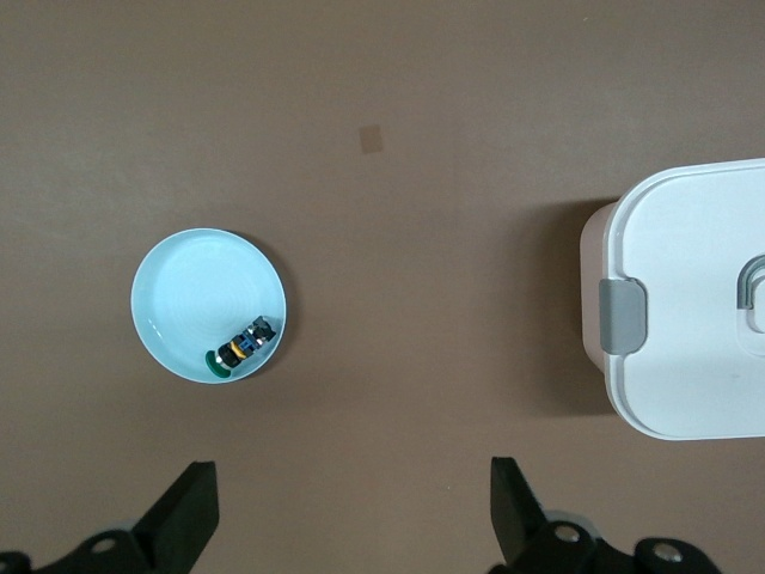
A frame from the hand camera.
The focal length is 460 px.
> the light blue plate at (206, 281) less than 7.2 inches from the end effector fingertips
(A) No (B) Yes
(A) No
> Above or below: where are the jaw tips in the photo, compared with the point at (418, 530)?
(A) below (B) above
(B) above
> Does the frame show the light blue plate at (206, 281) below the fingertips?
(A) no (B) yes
(A) no
